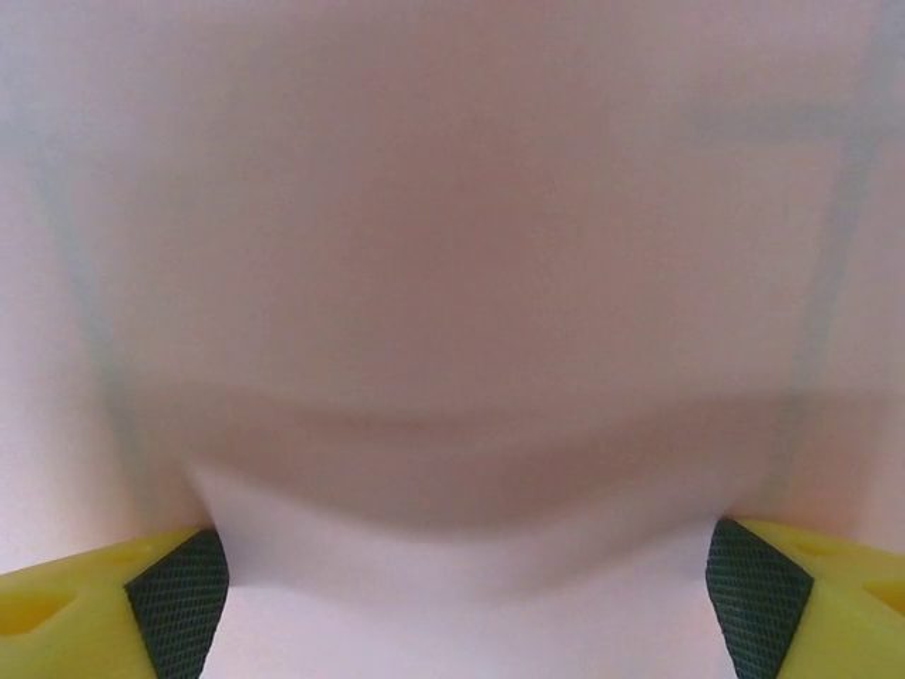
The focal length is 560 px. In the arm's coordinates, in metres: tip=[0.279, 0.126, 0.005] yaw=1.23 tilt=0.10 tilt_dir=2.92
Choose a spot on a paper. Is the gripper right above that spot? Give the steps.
Paper: at (457, 297)
Going straight down, the gripper lands at: (464, 551)
Gap right in the picture ≈ -0.001 m
Gap up in the picture ≈ 0.044 m
Picture right, in the arm's axes = (cos(yaw), sin(yaw)) = (cos(1.23), sin(1.23)) = (0.334, 0.942)
Picture up, in the arm's axes = (-sin(yaw), cos(yaw)) = (-0.942, 0.334)
Move = gap right · picture right + gap up · picture up = -0.001 · (0.334, 0.942) + 0.044 · (-0.942, 0.334) = (-0.042, 0.014) m
Target = tip + move = (0.279, 0.126) + (-0.042, 0.014) = (0.237, 0.140) m
Distance to move = √((-0.042)² + 0.014²) = 0.044 m
Lined up (within 0.02 m)? 0.044 ≥ 0.02, so no
